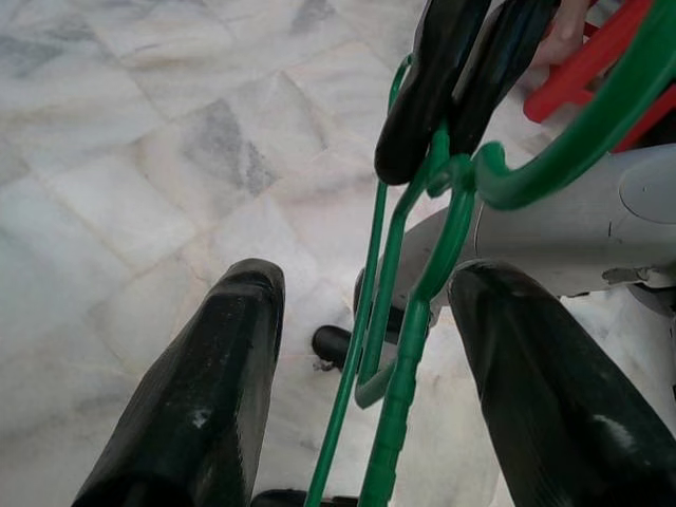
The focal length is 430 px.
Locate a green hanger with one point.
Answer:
[407, 349]

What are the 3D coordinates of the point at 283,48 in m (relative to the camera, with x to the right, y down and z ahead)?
(-0.145, -0.507, 1.065)

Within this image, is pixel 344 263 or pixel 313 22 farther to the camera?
pixel 313 22

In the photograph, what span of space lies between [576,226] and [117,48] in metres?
1.05

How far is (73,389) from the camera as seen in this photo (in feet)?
2.26

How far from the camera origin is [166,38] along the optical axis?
0.99 meters

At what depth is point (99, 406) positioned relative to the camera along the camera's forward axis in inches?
27.03

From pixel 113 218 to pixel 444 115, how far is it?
833 millimetres

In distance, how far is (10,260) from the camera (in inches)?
29.22

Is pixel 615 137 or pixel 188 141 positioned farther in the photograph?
pixel 188 141

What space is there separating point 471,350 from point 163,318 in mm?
759

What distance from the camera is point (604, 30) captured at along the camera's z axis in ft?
3.36

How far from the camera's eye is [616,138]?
2.47 inches

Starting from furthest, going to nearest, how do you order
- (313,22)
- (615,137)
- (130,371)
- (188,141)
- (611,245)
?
(313,22) > (188,141) > (130,371) > (611,245) > (615,137)

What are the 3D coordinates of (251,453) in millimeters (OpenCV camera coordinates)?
(-15, 33, 69)

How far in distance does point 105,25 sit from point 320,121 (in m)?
0.53

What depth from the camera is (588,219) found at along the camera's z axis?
0.24 m

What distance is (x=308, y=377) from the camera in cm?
77.1
